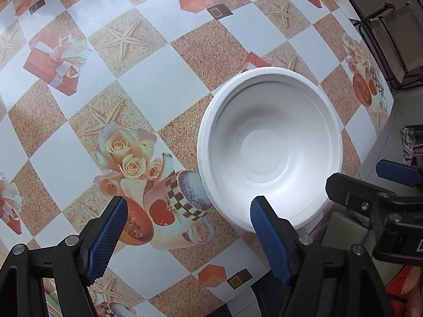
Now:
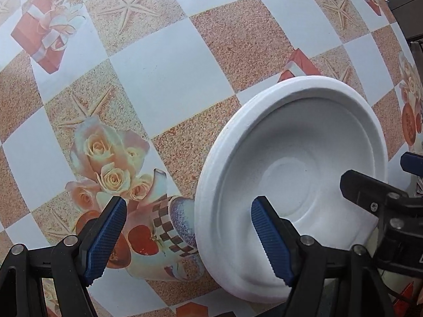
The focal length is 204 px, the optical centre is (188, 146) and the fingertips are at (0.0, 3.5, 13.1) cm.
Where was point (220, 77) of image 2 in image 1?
[198, 82]
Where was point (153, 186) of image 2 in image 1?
[164, 166]
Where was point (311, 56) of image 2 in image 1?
[262, 55]
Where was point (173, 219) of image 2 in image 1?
[182, 190]
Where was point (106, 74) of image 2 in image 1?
[116, 91]
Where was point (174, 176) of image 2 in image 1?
[178, 156]
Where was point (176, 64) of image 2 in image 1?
[167, 75]
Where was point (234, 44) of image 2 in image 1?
[204, 57]
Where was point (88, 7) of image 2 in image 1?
[92, 42]
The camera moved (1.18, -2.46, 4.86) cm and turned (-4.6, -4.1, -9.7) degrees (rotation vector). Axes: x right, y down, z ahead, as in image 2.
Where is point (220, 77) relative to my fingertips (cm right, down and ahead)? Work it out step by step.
Match in image 1: (198, 82)
Lens distortion: small
With the camera's turn undone = (198, 82) rotated by (4.6, 4.1, 9.7) degrees = (226, 67)
Disparity in y = 67 - 77 = -10 px
Pixels from centre = 67 - 146 = -79 px
Depth = (focal length · move down - pixels from centre · move ahead) / disparity = (204 · (-2.46) - (-79) · 4.86) / (-10) = (-501.84 - (-383.94)) / (-10) = -117.9 / (-10) = 11.8 cm
Right of the camera ≈ 1.9 cm
Down from the camera ≈ -4.2 cm
From the fingertips = (right, down, depth) - fingertips = (1.9, -4.2, 11.8) - (0.0, 3.5, 13.1) = (1.9, -7.7, -1.3) cm
Between the fingers? no
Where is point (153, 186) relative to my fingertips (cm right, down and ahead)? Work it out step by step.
Match in image 1: (164, 166)
Lens distortion: small
With the camera's turn undone = (164, 166) rotated by (4.6, 4.1, 9.7) degrees = (177, 147)
Disparity in y = 147 - 186 = -39 px
Pixels from centre = 147 - 146 = 1 px
Depth = (focal length · move down - pixels from centre · move ahead) / disparity = (204 · (-2.46) - 1 · 4.86) / (-39) = (-501.84 - 4.86) / (-39) = -506.7 / (-39) = 13.0 cm
Right of the camera = (x - centre x) · depth / focal length = (153 - 188) · 13.0 / 204 = -2.2 cm
Down from the camera = (y - centre y) · depth / focal length = (186 - 146) · 13.0 / 204 = 2.5 cm
From the fingertips = (right, down, depth) - fingertips = (-2.2, 2.5, 13.0) - (0.0, 3.5, 13.1) = (-2.2, -1.0, -0.1) cm
Between the fingers? maybe
